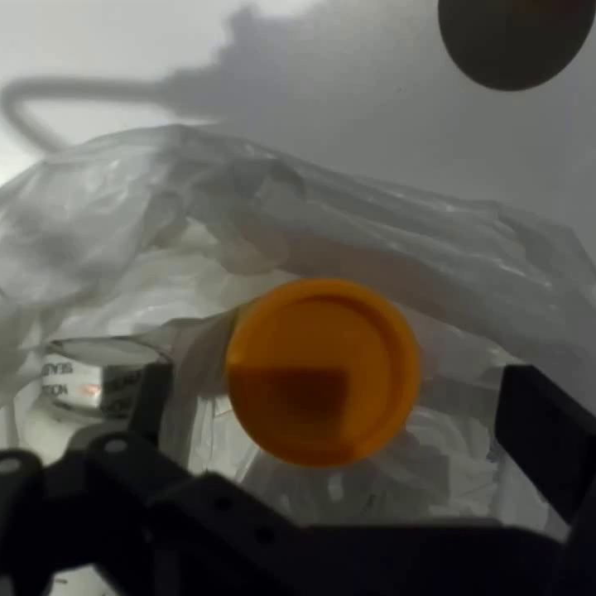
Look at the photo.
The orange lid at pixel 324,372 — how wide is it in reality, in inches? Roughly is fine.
Probably around 2 inches.
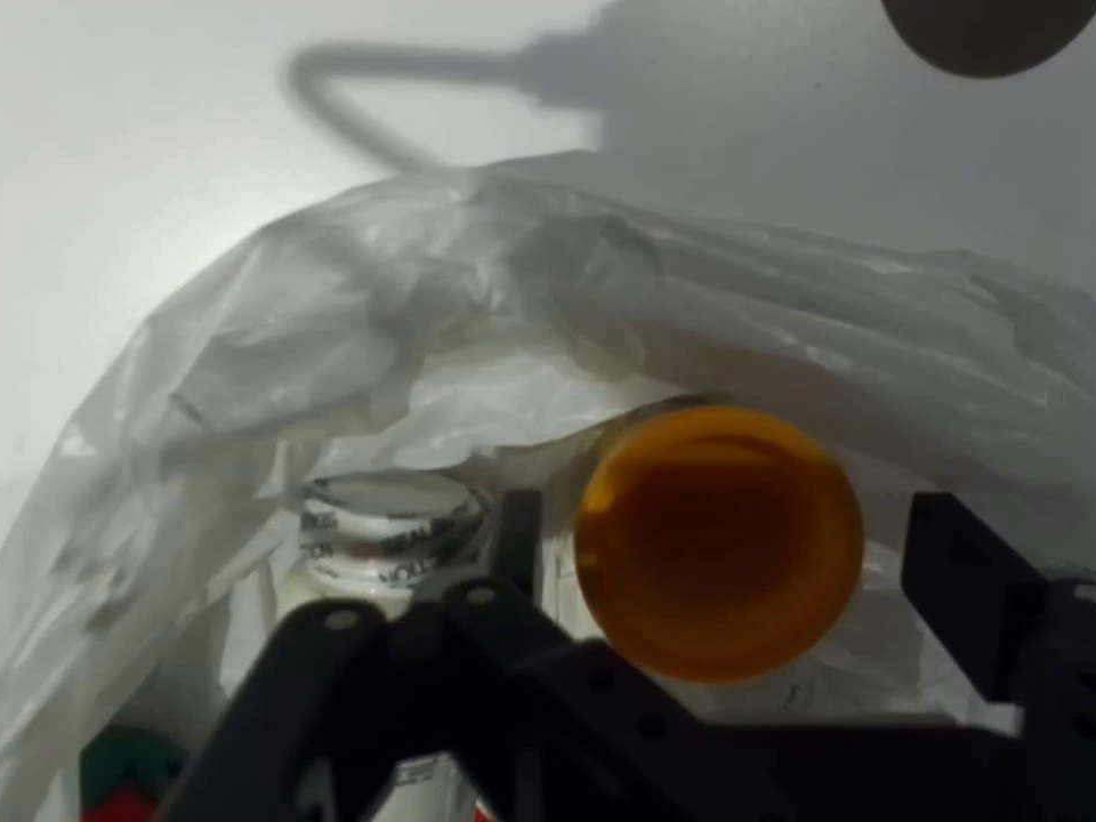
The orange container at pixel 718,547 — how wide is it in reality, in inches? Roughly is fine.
Probably around 2 inches.
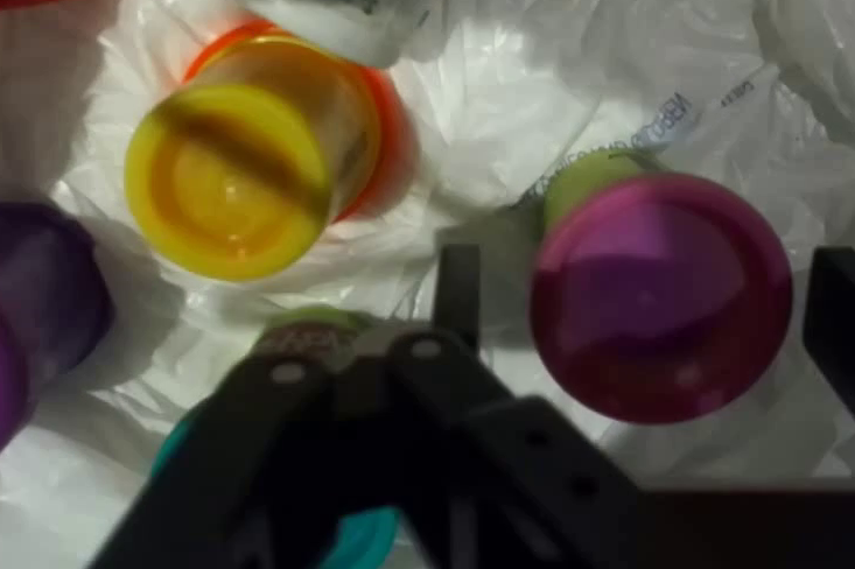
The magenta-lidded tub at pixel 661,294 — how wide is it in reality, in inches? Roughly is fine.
Probably around 2 inches.
